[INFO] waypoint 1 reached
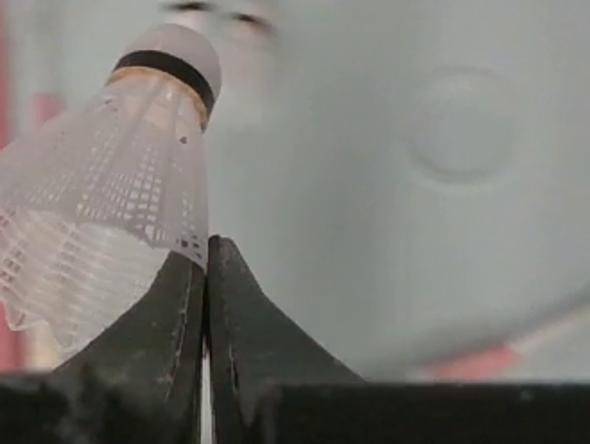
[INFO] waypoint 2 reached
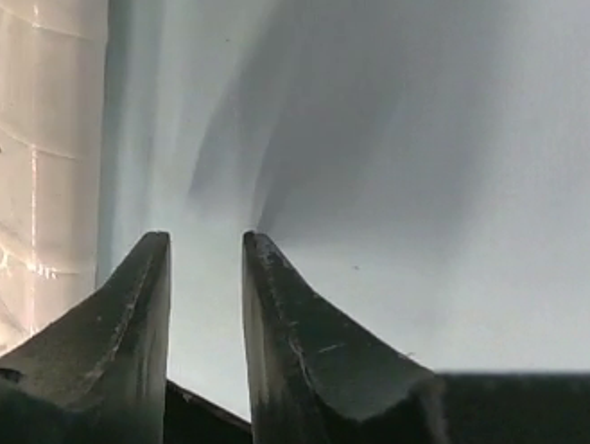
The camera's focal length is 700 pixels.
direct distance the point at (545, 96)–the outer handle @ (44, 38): 91 mm
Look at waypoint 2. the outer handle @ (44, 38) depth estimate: 120 mm
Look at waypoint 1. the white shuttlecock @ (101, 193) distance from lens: 136 mm
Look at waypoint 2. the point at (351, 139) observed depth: 141 mm
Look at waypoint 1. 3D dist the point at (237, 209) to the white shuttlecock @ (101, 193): 318 mm
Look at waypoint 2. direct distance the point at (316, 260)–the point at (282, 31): 49 mm
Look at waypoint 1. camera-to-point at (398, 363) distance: 418 mm
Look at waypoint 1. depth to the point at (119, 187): 138 mm
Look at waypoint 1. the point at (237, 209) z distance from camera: 454 mm
